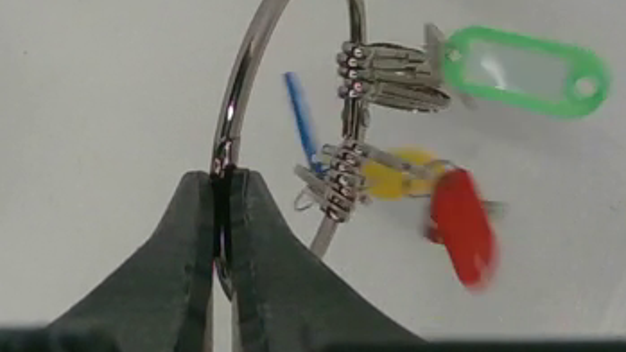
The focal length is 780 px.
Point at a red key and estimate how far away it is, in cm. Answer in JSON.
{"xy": [460, 216], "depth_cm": 37.1}
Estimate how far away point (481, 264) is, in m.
0.365
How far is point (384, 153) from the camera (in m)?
0.395
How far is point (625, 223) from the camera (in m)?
0.349
